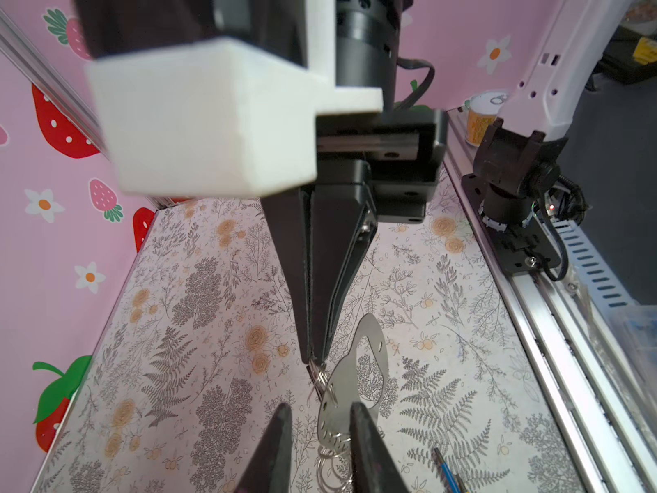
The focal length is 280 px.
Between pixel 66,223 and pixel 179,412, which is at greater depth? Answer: pixel 66,223
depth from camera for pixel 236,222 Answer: about 62.3 centimetres
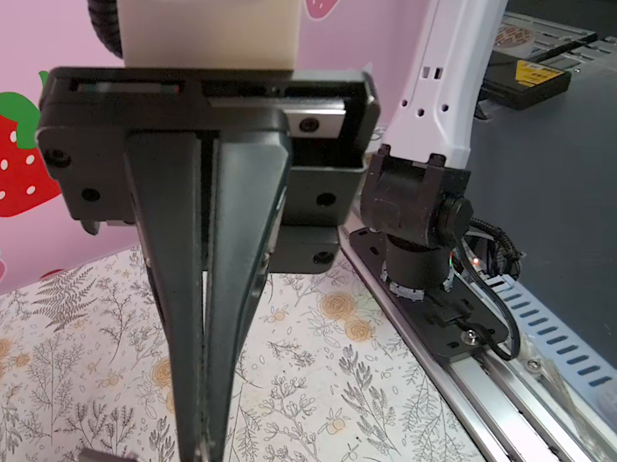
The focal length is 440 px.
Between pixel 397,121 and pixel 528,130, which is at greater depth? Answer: pixel 528,130
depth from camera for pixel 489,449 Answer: about 38.2 centimetres
